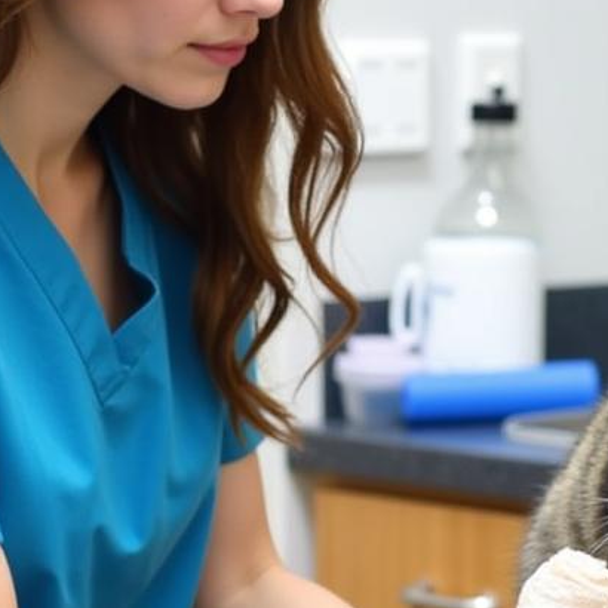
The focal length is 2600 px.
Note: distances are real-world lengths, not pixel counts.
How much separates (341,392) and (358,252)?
0.16 m

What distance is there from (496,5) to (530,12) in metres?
0.05

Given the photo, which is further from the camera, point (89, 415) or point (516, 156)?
point (516, 156)

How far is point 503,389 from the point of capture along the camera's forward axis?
2.61 m

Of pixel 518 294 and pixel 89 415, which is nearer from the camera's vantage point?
pixel 89 415

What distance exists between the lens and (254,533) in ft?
5.56

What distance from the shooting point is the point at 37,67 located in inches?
58.9

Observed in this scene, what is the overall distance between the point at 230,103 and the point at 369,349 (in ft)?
3.39

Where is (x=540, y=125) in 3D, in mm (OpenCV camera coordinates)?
(259, -196, 2842)

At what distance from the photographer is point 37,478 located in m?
1.41

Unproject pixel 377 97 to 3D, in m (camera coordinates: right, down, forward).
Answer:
(0.08, -0.21, 2.69)

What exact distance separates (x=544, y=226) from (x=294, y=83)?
1.25 m

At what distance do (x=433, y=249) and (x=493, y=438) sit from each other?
26 centimetres

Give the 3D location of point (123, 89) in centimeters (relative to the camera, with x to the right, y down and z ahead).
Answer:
(-11, -13, 163)

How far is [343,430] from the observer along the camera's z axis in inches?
102

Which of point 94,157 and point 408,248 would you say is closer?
point 94,157

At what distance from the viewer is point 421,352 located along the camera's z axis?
2738mm

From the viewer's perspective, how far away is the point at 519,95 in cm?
282

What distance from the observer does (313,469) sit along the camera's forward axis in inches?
103

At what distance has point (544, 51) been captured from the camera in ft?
9.32

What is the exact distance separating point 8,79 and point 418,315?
128 cm
